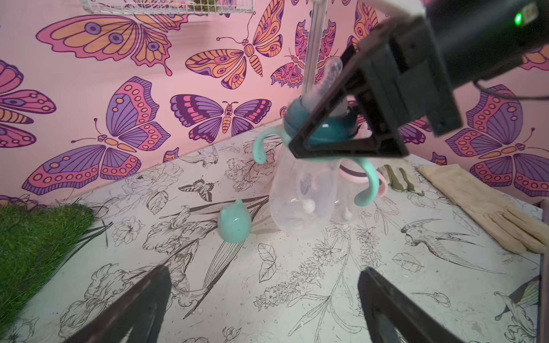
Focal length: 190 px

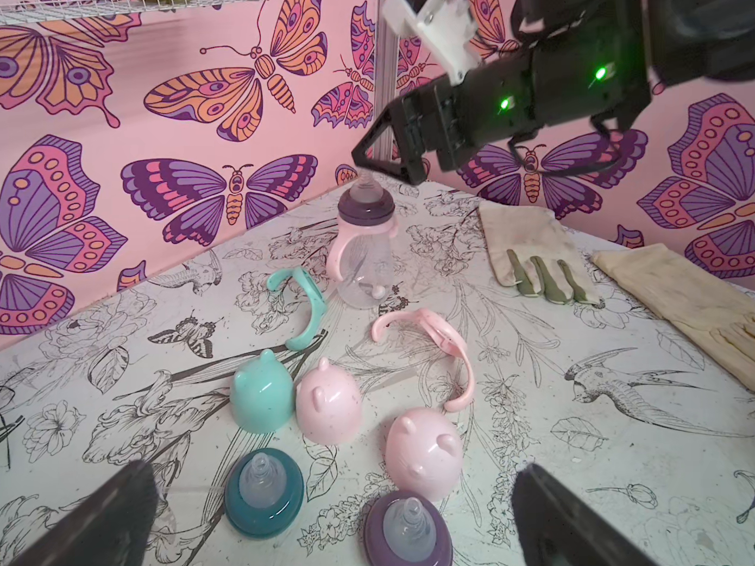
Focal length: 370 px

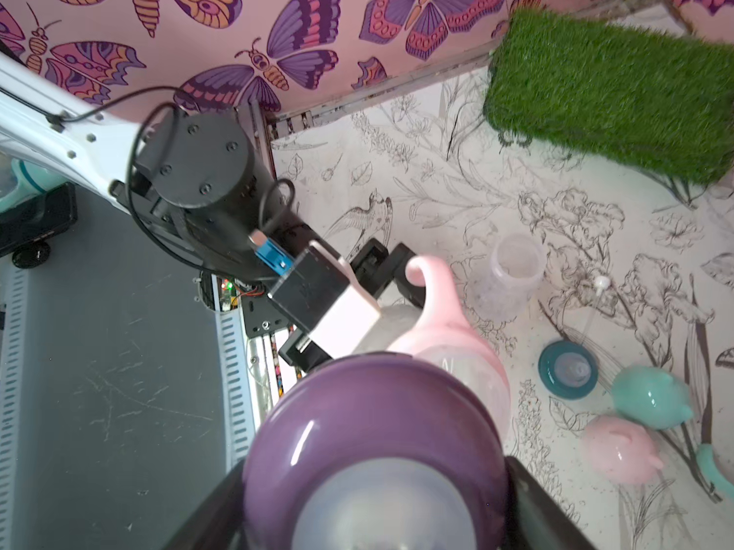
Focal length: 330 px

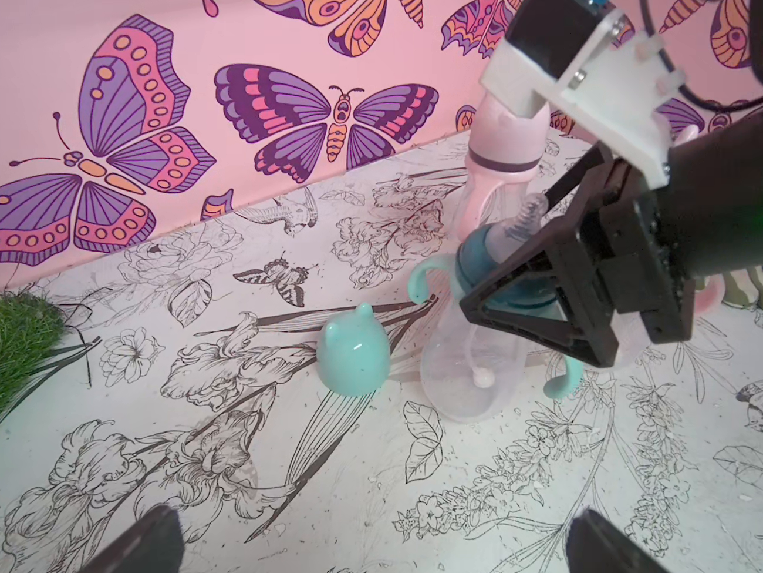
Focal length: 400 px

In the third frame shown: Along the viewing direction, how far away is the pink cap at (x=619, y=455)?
35.9 cm
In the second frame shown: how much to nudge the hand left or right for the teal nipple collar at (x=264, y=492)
5.7 cm to the left
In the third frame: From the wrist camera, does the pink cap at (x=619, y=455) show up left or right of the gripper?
Right
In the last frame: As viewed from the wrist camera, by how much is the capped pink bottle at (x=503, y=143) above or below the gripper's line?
5.2 cm up
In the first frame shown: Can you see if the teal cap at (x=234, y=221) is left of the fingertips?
Yes
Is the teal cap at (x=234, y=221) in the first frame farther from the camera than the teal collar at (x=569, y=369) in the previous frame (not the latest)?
No
